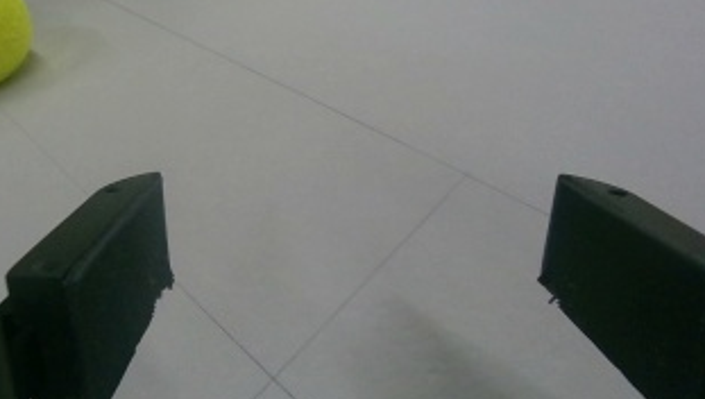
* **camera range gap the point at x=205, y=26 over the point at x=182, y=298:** 4 inches
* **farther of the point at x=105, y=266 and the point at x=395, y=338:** the point at x=395, y=338
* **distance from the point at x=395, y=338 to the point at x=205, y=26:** 8 inches
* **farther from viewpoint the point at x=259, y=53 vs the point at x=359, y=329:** the point at x=259, y=53
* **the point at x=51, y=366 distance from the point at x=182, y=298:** 4 inches
